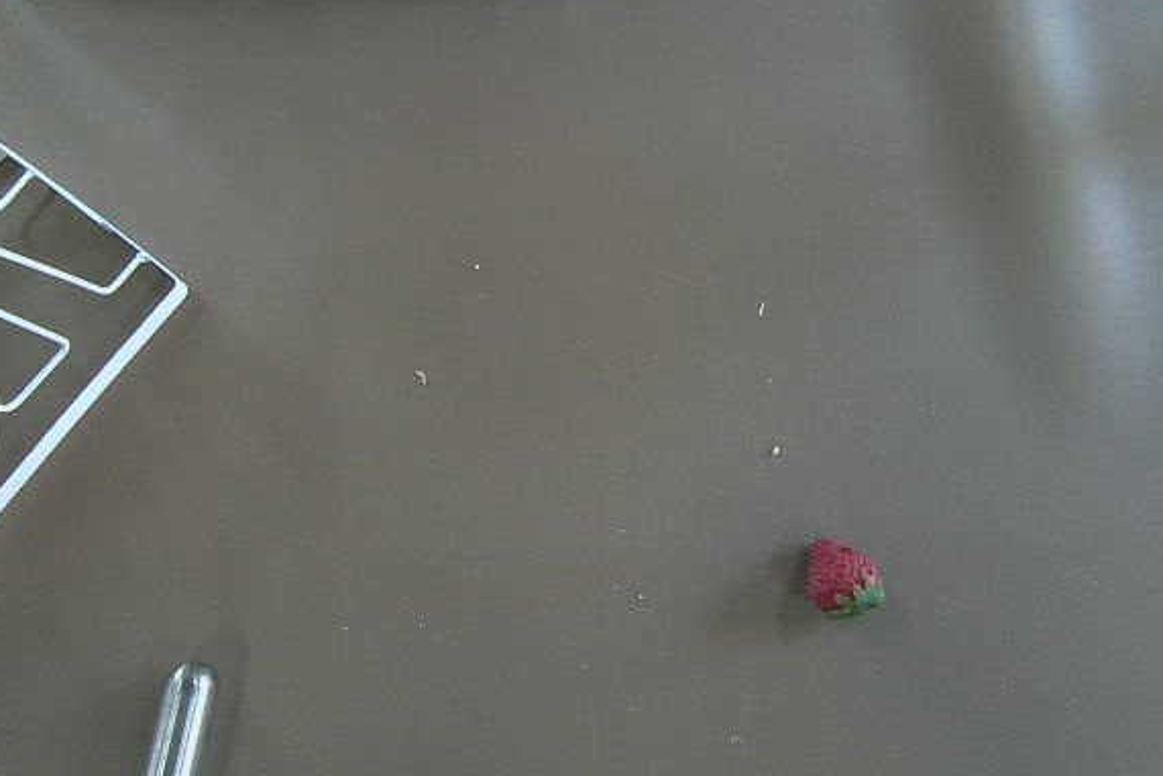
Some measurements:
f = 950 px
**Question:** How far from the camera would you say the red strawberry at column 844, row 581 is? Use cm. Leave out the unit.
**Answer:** 42.3

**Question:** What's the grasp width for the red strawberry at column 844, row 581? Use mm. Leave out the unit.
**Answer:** 30

